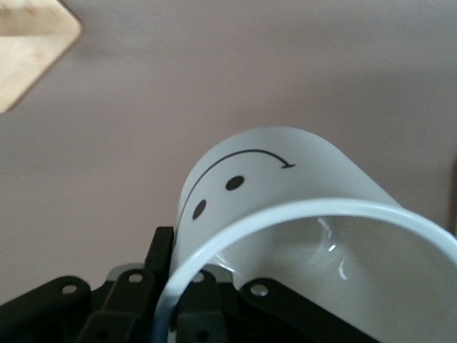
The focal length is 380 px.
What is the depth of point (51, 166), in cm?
49.9
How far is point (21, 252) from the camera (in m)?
0.532
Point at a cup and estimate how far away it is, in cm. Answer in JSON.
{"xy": [277, 206], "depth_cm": 10.0}
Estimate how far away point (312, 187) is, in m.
0.107
